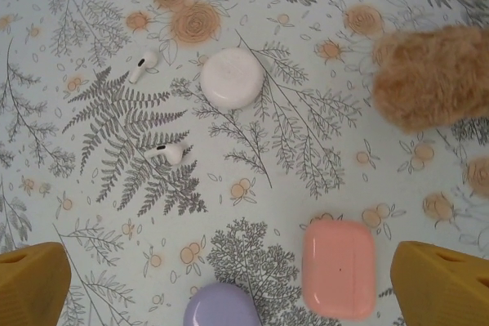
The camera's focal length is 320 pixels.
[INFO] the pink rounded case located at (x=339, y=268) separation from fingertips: 0.133 meters.
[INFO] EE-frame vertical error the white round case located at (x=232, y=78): 0.007 meters up.
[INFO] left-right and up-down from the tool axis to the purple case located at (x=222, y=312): 0.005 meters left, 0.121 meters down.
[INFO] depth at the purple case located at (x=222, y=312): 0.209 meters.
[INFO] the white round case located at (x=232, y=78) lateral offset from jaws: 0.002 meters right.
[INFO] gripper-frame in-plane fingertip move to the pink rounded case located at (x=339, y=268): 0.068 meters right, 0.087 meters down.
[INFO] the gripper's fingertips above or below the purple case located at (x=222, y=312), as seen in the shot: Above.
